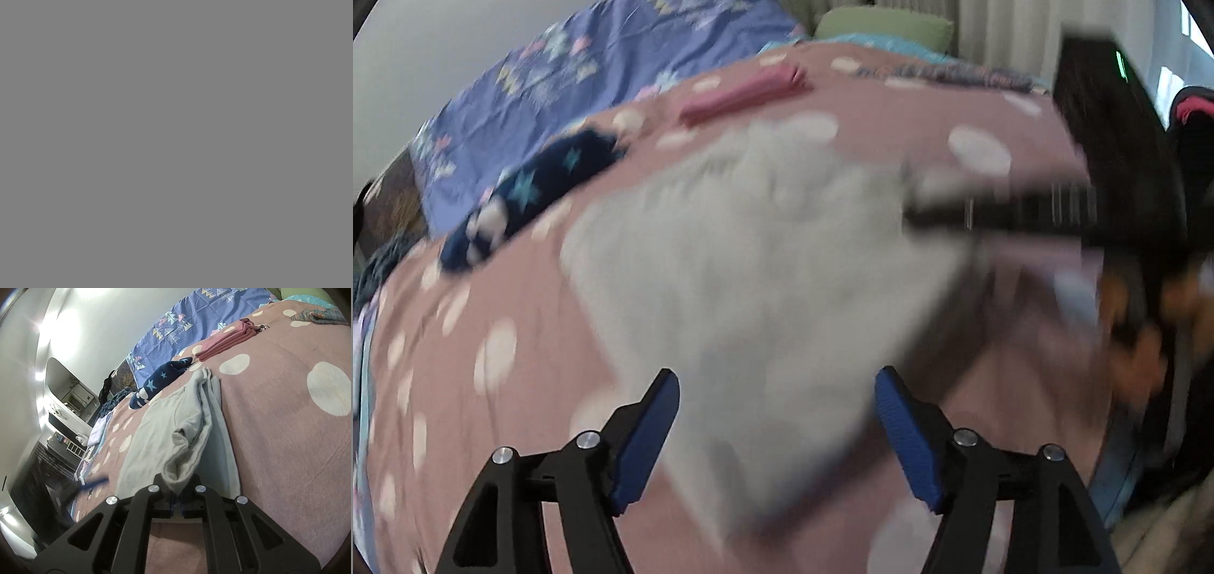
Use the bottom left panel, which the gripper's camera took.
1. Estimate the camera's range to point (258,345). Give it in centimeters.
20.2 centimeters.
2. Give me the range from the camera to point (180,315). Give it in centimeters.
83.8 centimeters.
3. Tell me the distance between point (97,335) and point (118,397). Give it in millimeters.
924 millimeters.
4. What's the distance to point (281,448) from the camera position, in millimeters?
94 millimeters.
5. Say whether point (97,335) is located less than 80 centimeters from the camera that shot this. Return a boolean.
False
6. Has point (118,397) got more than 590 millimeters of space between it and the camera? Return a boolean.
True
